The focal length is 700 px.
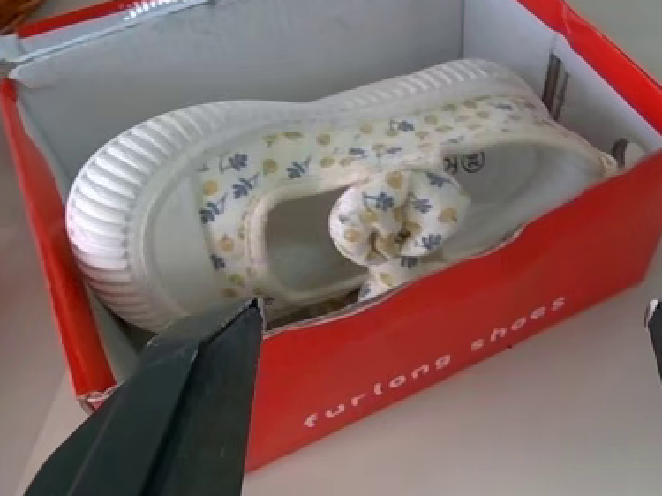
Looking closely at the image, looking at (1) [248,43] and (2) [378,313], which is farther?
(1) [248,43]

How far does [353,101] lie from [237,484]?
16.8cm

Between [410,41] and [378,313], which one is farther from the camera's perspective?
[410,41]

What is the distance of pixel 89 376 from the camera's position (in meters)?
0.181

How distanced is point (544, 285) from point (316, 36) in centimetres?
13.8

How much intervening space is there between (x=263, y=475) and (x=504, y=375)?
0.089 meters

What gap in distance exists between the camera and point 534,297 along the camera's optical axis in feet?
0.719

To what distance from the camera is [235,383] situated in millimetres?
90

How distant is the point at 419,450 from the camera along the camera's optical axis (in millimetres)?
225

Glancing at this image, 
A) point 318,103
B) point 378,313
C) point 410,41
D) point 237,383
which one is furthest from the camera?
point 410,41

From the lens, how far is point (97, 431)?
6.9 centimetres

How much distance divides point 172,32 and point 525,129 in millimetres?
137

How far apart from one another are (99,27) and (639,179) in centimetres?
19.3

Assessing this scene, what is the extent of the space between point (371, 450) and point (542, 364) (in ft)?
0.219

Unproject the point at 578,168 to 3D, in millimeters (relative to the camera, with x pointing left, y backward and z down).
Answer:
(-78, -214, -25)

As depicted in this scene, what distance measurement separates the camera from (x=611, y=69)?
0.745ft

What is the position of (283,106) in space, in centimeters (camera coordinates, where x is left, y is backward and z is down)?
(1.5, -23.0, -4.5)

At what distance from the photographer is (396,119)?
228mm

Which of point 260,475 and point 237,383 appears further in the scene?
point 260,475

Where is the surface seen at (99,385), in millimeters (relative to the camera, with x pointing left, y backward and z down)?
(59, -183, 36)

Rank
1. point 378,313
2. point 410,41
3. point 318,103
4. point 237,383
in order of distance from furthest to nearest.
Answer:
point 410,41, point 318,103, point 378,313, point 237,383

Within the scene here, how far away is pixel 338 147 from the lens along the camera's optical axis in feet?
0.715

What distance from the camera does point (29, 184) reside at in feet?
0.742
